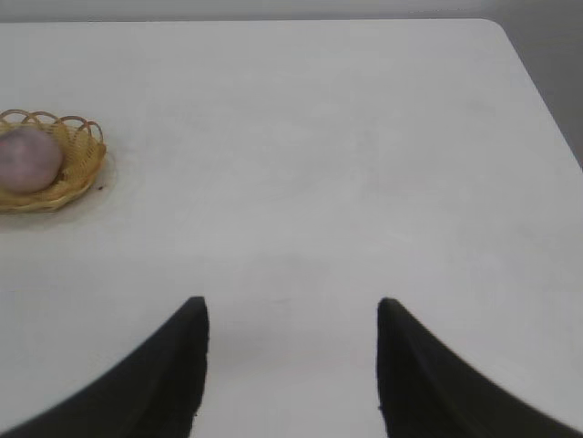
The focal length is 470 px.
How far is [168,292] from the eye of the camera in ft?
1.27

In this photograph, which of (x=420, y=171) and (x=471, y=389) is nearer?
(x=471, y=389)

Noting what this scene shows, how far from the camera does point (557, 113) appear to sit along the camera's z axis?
656mm

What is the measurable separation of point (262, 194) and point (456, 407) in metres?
0.39

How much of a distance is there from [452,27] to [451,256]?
15.72 inches

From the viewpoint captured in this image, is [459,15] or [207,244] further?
[459,15]

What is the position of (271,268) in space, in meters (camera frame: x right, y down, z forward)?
(-0.020, 0.051, 0.403)

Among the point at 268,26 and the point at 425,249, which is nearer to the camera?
the point at 425,249

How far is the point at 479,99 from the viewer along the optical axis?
557 mm

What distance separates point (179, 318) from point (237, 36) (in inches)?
23.56

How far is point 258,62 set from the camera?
0.60m

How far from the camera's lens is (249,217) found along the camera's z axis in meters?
0.44

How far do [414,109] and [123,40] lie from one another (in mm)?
395

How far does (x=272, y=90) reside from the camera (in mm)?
564

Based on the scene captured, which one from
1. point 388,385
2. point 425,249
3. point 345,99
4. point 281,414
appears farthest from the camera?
point 345,99

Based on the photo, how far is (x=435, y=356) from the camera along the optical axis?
91 millimetres

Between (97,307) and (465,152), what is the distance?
386 millimetres

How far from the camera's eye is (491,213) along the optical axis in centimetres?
44.6

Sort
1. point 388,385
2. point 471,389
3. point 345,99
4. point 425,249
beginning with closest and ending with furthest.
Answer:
point 471,389 < point 388,385 < point 425,249 < point 345,99

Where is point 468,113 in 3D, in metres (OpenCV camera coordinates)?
(0.201, -0.110, 0.541)

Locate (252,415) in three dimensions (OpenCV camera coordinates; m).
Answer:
(-0.029, 0.143, 0.327)

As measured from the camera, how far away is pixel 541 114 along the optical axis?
0.54m

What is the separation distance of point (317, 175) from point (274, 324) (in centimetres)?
16.8
